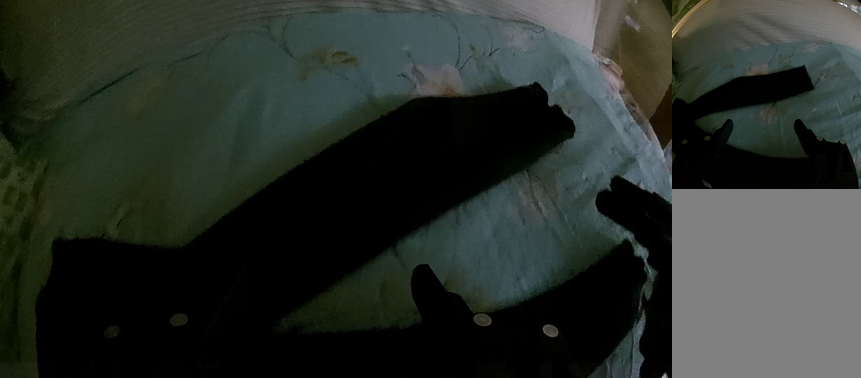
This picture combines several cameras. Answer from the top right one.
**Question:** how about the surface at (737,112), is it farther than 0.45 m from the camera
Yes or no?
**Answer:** No

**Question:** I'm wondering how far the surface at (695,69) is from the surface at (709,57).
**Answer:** Roughly 0.131 m

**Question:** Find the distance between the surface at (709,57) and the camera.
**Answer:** Roughly 0.357 m

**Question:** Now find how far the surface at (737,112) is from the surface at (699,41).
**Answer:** Roughly 0.406 m

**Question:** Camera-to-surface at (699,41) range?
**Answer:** Roughly 0.290 m

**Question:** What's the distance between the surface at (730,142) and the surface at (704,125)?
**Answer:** Roughly 0.115 m

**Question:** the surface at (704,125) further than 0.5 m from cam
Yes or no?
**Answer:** No

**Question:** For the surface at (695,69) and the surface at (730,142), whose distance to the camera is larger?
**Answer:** The surface at (695,69)

